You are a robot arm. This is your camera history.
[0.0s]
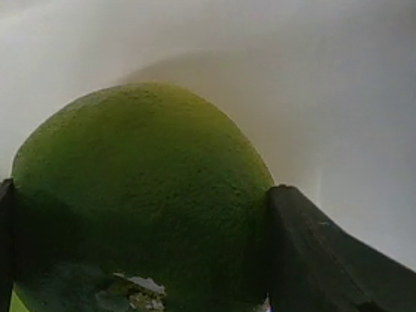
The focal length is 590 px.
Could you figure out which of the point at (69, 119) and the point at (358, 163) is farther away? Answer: the point at (358, 163)
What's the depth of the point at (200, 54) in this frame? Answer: approx. 17.0 cm
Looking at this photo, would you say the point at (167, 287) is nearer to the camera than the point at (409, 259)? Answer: yes
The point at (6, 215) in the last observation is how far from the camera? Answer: approx. 12.9 cm
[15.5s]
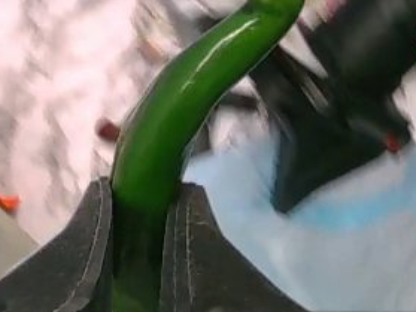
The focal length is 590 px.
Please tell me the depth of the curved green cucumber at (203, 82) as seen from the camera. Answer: approx. 11.0 cm
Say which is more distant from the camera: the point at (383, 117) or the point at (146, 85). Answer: the point at (146, 85)
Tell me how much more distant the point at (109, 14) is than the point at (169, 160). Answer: approx. 55.6 cm
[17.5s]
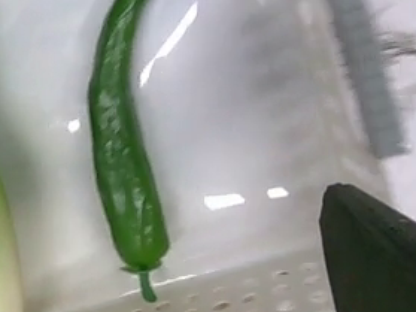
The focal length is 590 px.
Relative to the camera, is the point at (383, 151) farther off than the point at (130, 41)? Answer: no
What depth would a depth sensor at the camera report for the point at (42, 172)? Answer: approx. 30.3 cm
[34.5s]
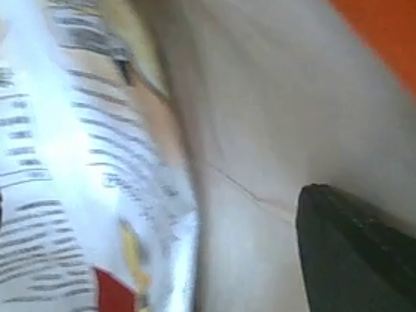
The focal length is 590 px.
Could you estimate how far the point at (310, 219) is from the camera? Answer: approx. 13.5 cm
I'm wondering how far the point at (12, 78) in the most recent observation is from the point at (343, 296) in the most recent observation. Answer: approx. 15.9 cm
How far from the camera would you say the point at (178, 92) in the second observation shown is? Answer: approx. 11.1 cm
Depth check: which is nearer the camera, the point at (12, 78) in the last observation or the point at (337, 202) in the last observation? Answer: the point at (337, 202) in the last observation
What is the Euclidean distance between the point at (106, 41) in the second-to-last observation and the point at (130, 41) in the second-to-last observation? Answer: approx. 1.1 cm
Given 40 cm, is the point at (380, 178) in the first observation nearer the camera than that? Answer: yes
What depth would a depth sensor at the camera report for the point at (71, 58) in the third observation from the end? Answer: approx. 64.8 cm
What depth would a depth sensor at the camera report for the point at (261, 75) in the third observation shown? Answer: approx. 29.2 cm
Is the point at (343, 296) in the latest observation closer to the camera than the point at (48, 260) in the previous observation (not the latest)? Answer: yes
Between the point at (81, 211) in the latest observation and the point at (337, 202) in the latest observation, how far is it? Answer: approx. 14.6 cm
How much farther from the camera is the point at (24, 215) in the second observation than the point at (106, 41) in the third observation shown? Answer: 29.4 cm
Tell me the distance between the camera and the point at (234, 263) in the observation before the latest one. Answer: approx. 31.1 cm
